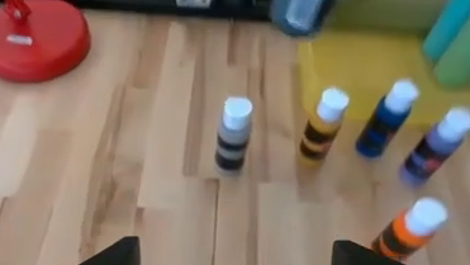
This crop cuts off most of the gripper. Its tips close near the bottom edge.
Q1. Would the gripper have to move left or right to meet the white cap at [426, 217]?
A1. Right

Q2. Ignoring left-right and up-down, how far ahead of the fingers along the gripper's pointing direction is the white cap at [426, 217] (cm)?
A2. 21 cm

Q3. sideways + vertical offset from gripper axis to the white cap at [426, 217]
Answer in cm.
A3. Right by 18 cm, down by 9 cm

